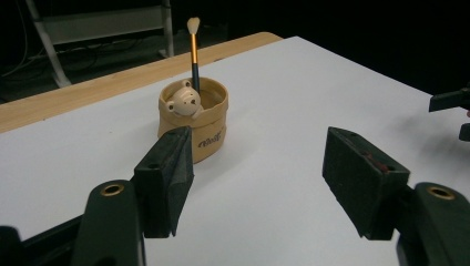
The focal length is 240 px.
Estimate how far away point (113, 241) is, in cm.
5.1
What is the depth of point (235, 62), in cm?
50.7
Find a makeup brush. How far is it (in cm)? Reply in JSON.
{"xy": [193, 22], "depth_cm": 28.4}
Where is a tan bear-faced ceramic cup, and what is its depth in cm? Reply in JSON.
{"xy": [204, 119], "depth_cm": 25.7}
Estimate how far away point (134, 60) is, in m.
1.864
